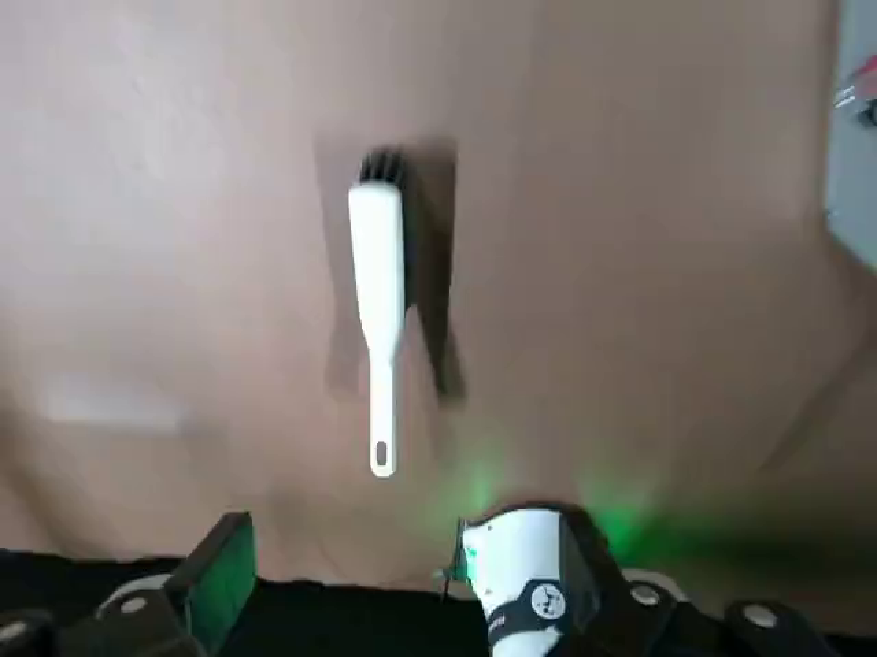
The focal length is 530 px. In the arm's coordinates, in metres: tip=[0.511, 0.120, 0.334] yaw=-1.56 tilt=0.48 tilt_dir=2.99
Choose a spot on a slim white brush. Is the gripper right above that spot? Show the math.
Slim white brush: pixel (376, 197)
Going straight down, the gripper lands at: (464, 171)
Gap right in the image ≈ -0.063 m
Gap up in the image ≈ -0.004 m
Image right, in the arm's axes = (cos(yaw), sin(yaw)) = (cos(-1.56), sin(-1.56)) = (0.011, -1.000)
Image up, in the arm's axes = (-sin(yaw), cos(yaw)) = (1.000, 0.011)
Move = gap right * image right + gap up * image up = -0.063 * (0.011, -1.000) + (-0.004) * (1.000, 0.011) = (-0.005, 0.063) m
Target = tip + move = (0.511, 0.120) + (-0.005, 0.063) = (0.506, 0.183) m
Length of the move = sqrt((-0.005)^2 + 0.063^2) = 0.063 m
Lined up (within 0.02 m)? 0.063 >= 0.02, so no
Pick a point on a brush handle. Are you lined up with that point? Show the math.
Brush handle: pixel (381, 414)
Going straight down, the gripper lands at: (464, 171)
Gap right in the image ≈ -0.070 m
Gap up in the image ≈ -0.206 m
Image right, in the arm's axes = (cos(yaw), sin(yaw)) = (cos(-1.56), sin(-1.56)) = (0.011, -1.000)
Image up, in the arm's axes = (-sin(yaw), cos(yaw)) = (1.000, 0.011)
Move = gap right * image right + gap up * image up = -0.070 * (0.011, -1.000) + (-0.206) * (1.000, 0.011) = (-0.207, 0.068) m
Target = tip + move = (0.511, 0.120) + (-0.207, 0.068) = (0.304, 0.188) m
Length of the move = sqrt((-0.207)^2 + 0.068^2) = 0.218 m
Lined up (within 0.02 m)? 0.218 >= 0.02, so no
